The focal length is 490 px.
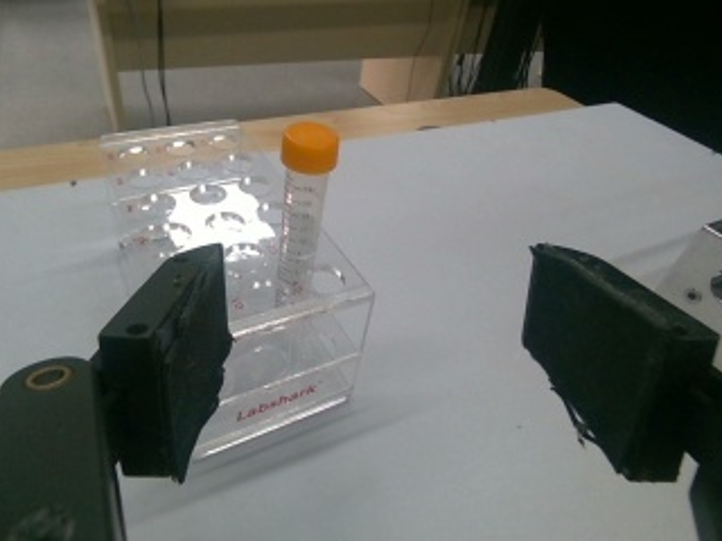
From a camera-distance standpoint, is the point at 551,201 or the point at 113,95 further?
the point at 113,95

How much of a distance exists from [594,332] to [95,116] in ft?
6.916

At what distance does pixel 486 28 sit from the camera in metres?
1.749

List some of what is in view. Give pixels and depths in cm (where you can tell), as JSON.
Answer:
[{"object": "tube", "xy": [305, 208], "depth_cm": 18.9}, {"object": "clear plastic rack", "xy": [289, 382]}]

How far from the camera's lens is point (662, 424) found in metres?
0.074

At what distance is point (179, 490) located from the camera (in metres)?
0.192

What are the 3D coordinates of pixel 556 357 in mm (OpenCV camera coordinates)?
(37, 17, 96)

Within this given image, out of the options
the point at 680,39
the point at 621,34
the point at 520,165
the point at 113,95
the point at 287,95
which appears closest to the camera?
the point at 520,165

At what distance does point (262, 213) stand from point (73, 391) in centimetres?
17.1

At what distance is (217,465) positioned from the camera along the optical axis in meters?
0.202

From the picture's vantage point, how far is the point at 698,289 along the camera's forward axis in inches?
10.79

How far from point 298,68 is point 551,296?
2.602 m

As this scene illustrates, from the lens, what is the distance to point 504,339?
0.284 meters

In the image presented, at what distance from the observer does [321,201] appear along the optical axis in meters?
0.190

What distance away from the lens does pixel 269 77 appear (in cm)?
231.3

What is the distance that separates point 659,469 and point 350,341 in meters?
0.140

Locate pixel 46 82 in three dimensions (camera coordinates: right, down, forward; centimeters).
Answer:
(-133.6, -80.0, 197.5)

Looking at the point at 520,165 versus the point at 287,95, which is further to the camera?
the point at 287,95
